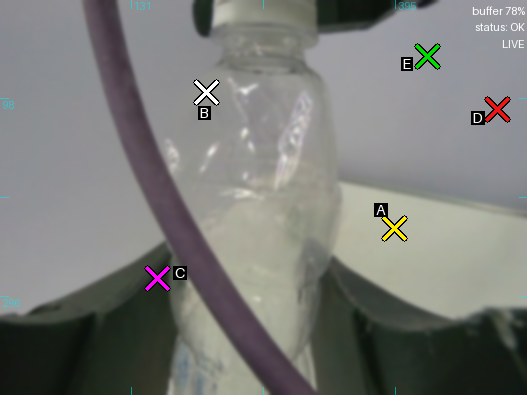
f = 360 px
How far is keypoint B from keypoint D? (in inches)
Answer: About 31.1 inches.
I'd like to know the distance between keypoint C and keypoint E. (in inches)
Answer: Best guess: 31.4 inches.
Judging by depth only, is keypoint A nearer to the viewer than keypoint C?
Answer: no
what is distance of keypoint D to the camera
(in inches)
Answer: Around 27.8 inches.
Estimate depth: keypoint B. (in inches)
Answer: About 3.7 inches from the camera.
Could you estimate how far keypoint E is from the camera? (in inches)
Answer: 29.1 inches, roughly.
